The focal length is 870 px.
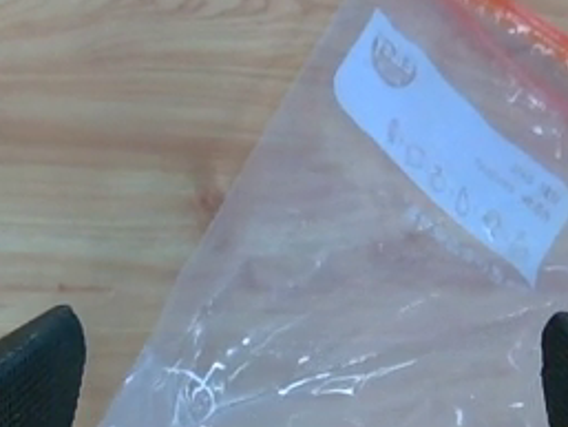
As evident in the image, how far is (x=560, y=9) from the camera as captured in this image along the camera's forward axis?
0.44 meters

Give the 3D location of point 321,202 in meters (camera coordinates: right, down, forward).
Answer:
(0.017, -0.005, 0.378)

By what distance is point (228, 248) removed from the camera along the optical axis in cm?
36.2

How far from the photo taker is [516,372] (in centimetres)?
39.3

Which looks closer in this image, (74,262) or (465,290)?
(74,262)

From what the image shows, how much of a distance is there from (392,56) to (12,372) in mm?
315

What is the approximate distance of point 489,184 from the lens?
405mm

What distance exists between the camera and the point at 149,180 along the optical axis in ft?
1.17

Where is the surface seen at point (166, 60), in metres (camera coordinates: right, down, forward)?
(-0.049, -0.065, 0.368)

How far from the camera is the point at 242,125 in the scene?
14.71 inches

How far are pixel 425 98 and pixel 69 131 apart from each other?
0.16 m

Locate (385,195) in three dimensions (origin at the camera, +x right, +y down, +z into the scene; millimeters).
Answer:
(46, -8, 388)

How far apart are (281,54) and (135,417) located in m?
0.17

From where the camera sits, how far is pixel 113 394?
1.107 ft

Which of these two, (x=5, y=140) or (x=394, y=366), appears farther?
(x=394, y=366)

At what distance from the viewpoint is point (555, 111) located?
1.394 ft

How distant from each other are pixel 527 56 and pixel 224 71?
6.15 inches

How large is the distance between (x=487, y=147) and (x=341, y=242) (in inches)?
3.53

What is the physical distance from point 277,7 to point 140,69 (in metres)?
0.07

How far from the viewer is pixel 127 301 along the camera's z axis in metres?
0.34

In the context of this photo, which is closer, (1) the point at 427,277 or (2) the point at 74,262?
(2) the point at 74,262
